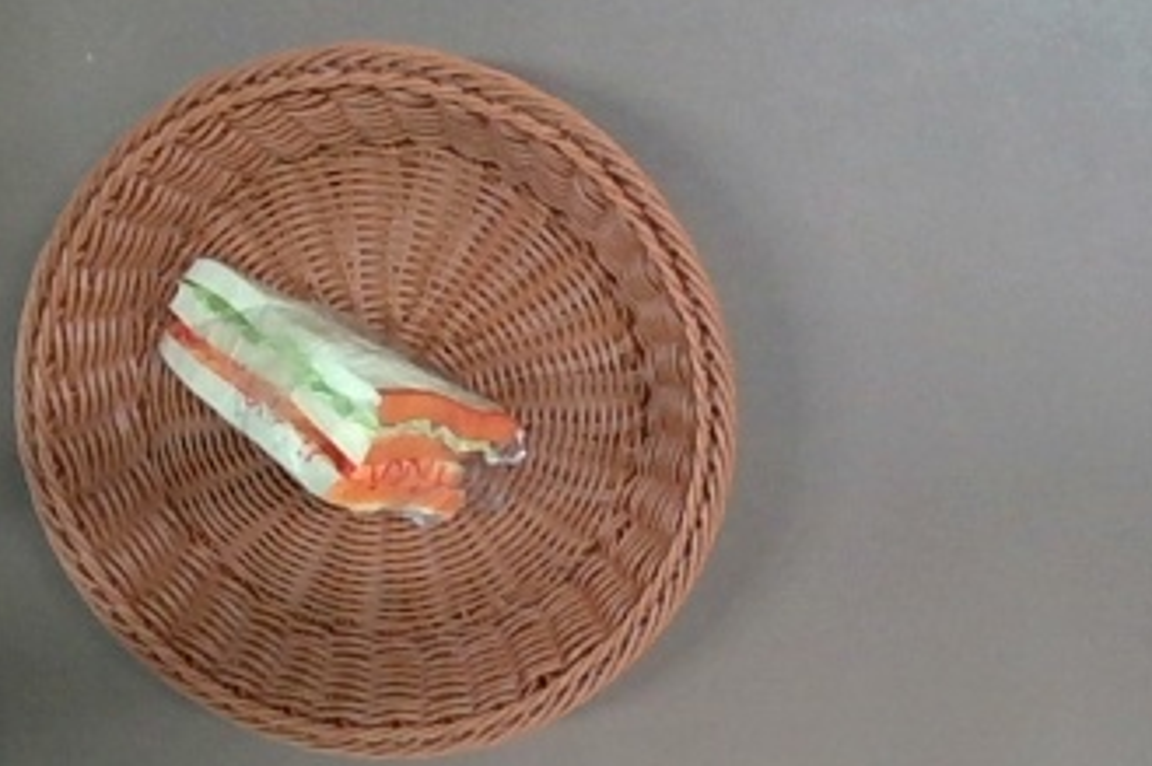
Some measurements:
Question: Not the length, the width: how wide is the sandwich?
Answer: Somewhere near 2.4 in.

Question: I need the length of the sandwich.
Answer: 5.4 in end to end.

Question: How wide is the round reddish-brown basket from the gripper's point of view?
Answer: Approximately 11.6 in.

